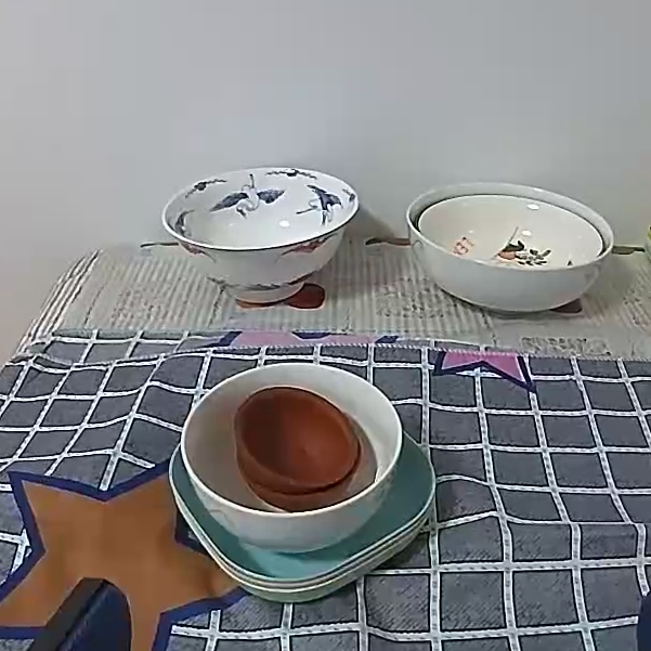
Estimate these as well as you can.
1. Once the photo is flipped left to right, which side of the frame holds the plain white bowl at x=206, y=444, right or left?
right
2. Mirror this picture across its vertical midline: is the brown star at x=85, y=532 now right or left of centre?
right
